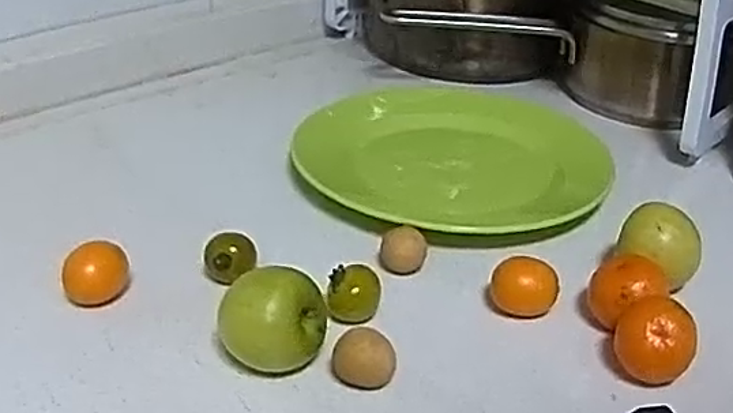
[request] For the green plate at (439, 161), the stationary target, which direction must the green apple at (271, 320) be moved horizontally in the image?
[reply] Right
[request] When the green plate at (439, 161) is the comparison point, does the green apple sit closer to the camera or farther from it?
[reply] Closer
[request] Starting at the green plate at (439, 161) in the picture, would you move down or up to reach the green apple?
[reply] Down
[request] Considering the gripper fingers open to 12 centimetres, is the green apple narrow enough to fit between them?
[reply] Yes
